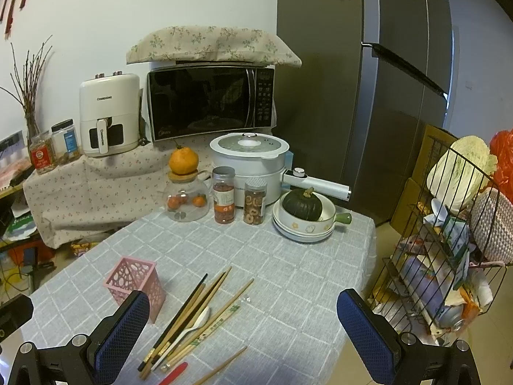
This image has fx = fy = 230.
Prompt: If the aim is to nudge the white air fryer so it ends up further from the white rice cooker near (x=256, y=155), should the gripper contact the white air fryer on its right or left side from the camera's perspective?
Response: Right

Prompt: If the column index for the dark green squash were accidentally copied from the white air fryer, would it be too small or too large, with columns numbered left to right?
Response: Too small

Prompt: If the white air fryer and the dark green squash were moved into a crowded drawer, which would need the smaller clear patch, the white air fryer or the dark green squash?
Response: The dark green squash

